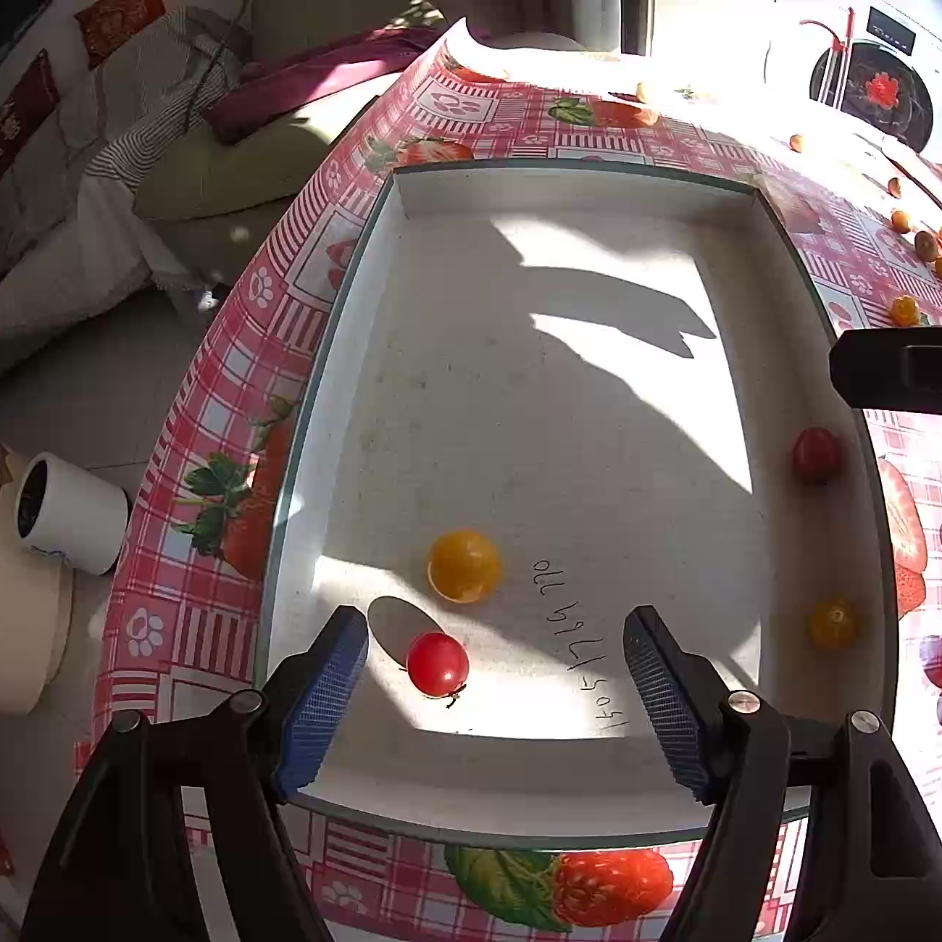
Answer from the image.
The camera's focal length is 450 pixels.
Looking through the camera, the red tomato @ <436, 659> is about 12.9 centimeters away.
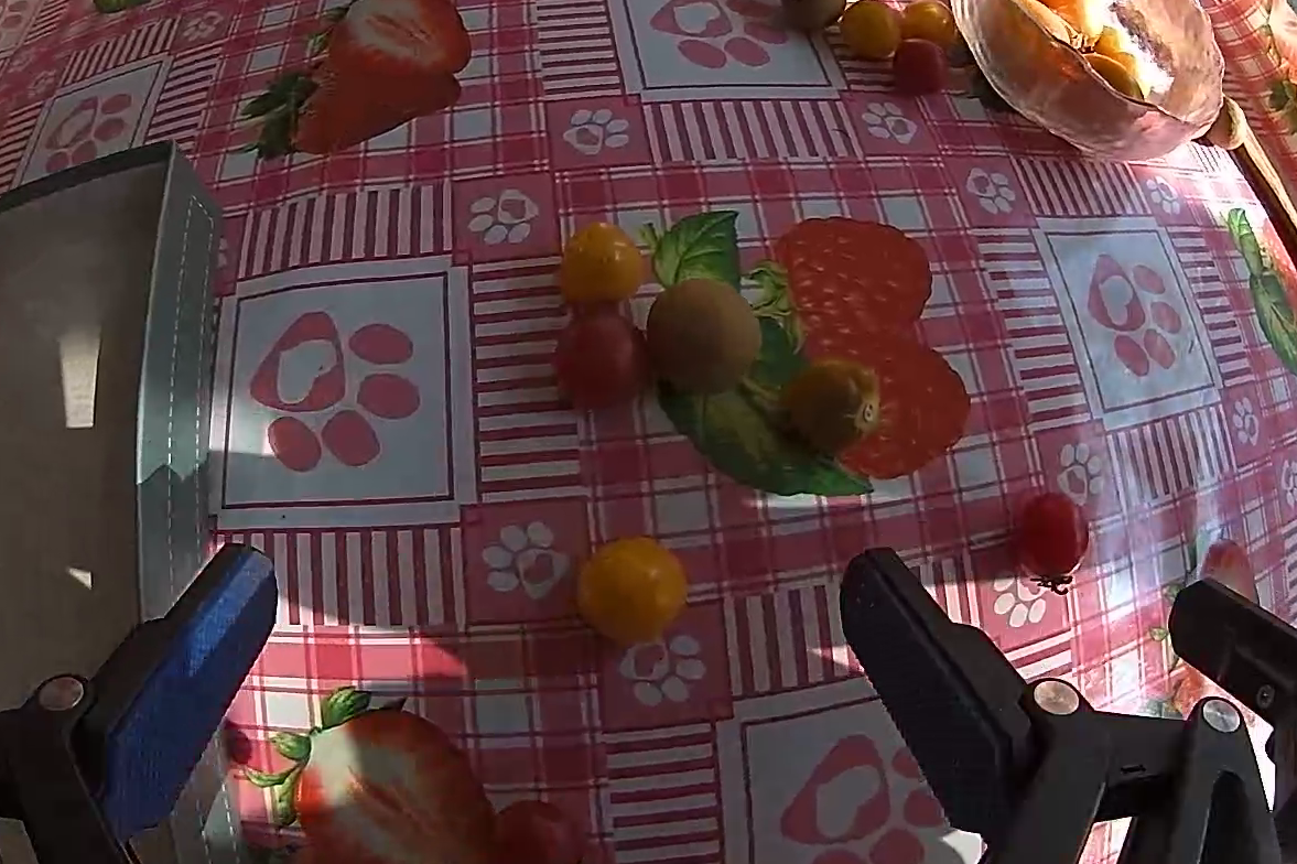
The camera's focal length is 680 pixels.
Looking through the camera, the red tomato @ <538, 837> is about 11.8 centimeters away.
